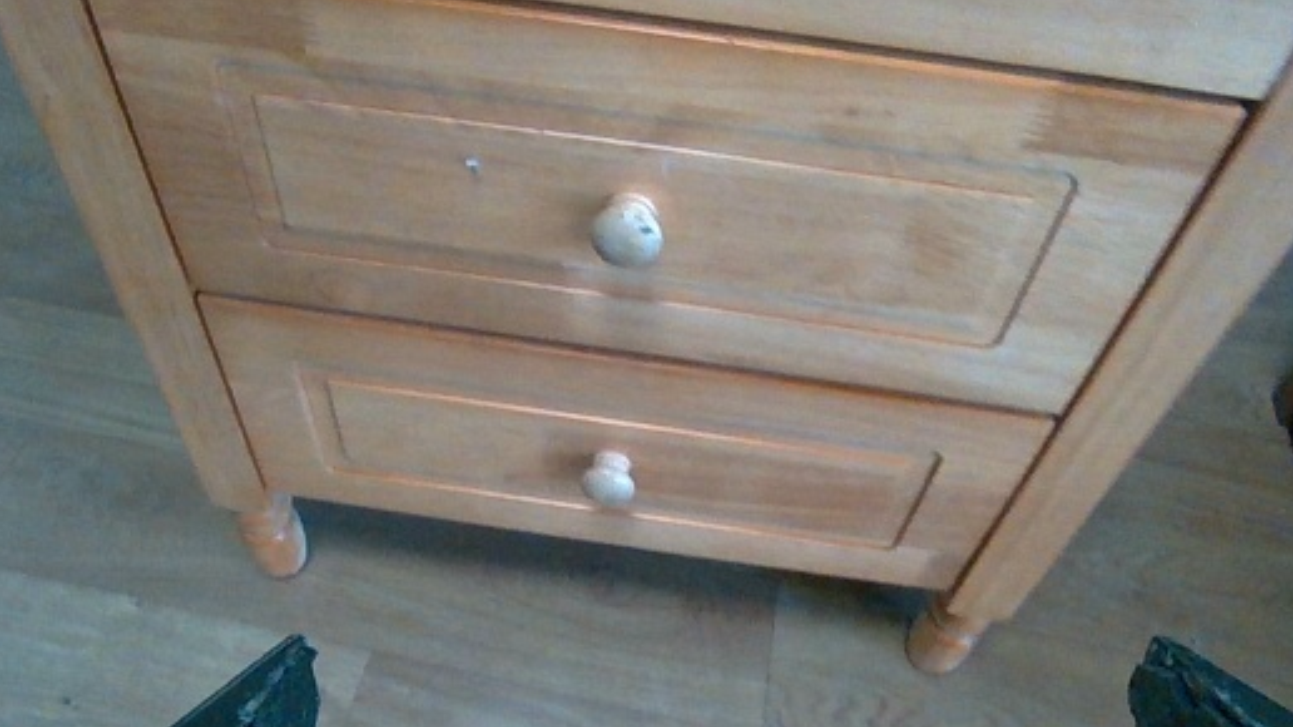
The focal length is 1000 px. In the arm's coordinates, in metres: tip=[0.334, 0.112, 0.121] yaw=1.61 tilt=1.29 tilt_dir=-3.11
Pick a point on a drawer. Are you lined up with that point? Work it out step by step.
Drawer: pixel (442, 424)
Going straight down, the gripper lands: below the image
Error right in the image ≈ -0.084 m
Error up in the image ≈ 0.278 m
Image right, in the arm's axes = (cos(yaw), sin(yaw)) = (cos(1.61), sin(1.61)) = (-0.039, 0.999)
Image up, in the arm's axes = (-sin(yaw), cos(yaw)) = (-0.999, -0.039)
Move = error right × image right + error up × image up = -0.084 × (-0.039, 0.999) + 0.278 × (-0.999, -0.039) = (-0.274, -0.095) m
Goal = tip + move = (0.334, 0.112) + (-0.274, -0.095) = (0.060, 0.017) m
Length of the move = √((-0.274)² + (-0.095)²) = 0.290 m
Lined up (within 0.02 m)? 0.290 ≥ 0.02, so no
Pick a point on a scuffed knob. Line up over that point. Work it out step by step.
Scuffed knob: pixel (627, 231)
Going straight down, the gripper lands: below the image
Error right in the image ≈ -0.003 m
Error up in the image ≈ 0.235 m
Image right, in the arm's axes = (cos(yaw), sin(yaw)) = (cos(1.61), sin(1.61)) = (-0.039, 0.999)
Image up, in the arm's axes = (-sin(yaw), cos(yaw)) = (-0.999, -0.039)
Move = error right × image right + error up × image up = -0.003 × (-0.039, 0.999) + 0.235 × (-0.999, -0.039) = (-0.235, -0.012) m
Goal = tip + move = (0.334, 0.112) + (-0.235, -0.012) = (0.099, 0.100) m
Length of the move = √((-0.235)² + (-0.012)²) = 0.235 m
Already lined up (within 0.02 m)? 0.235 ≥ 0.02, so no
